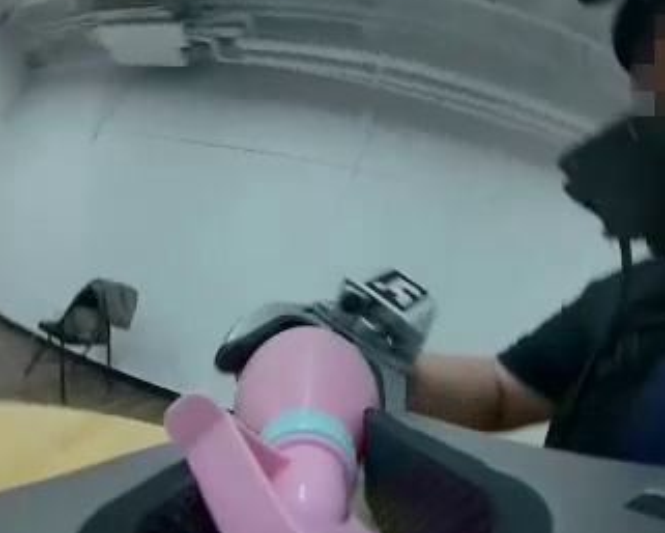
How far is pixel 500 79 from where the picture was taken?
10.087 ft

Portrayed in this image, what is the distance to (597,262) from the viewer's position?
9.082 ft

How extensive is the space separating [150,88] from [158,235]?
6.336ft

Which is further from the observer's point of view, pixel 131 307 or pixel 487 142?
pixel 487 142

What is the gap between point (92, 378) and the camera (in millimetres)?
2277

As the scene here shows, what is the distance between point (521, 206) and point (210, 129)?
3.259 m

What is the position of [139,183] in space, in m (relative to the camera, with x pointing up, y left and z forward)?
(0.871, 2.004, 2.866)

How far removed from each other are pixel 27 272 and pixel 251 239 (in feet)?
9.075

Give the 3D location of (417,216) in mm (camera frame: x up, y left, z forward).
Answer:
(456, -784, 2823)

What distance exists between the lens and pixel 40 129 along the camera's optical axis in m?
2.996

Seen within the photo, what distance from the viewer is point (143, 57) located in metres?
2.769

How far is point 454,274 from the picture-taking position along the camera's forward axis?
273.9 centimetres

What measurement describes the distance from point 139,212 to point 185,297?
104.0cm

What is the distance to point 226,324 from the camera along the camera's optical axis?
2650 millimetres

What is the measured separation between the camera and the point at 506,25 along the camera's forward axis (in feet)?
8.221

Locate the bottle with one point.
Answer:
(305,370)

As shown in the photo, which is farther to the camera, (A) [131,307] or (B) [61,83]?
(B) [61,83]
